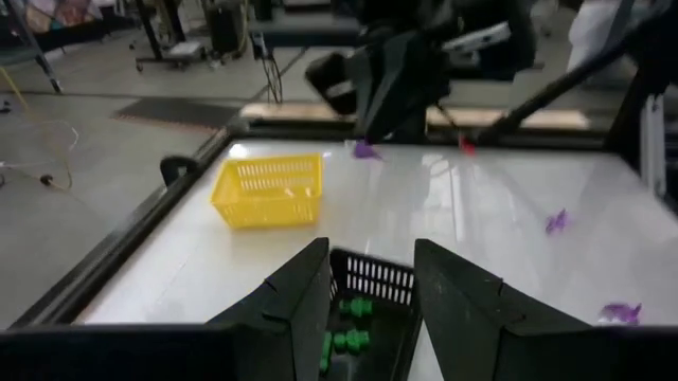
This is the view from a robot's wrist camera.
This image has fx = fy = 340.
How far is it from the fingertips to the black basket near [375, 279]? Tell me briefly. Answer: It measures 27.3 cm.
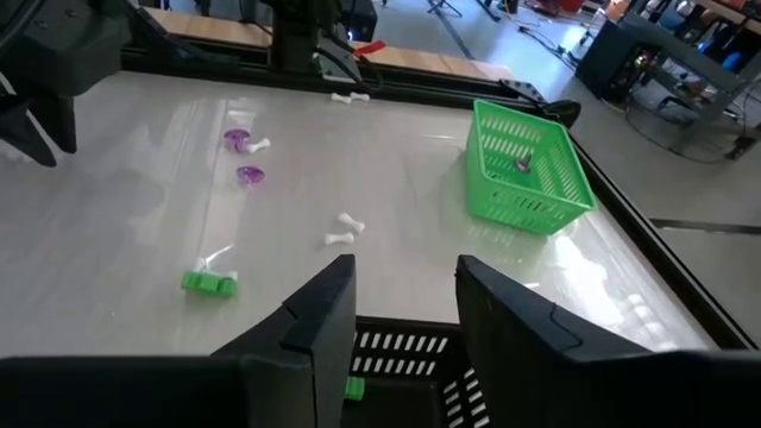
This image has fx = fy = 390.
How far is it from the fingertips to the white bone near [345, 218]? Tell me briefly. Answer: It measures 23.4 cm.
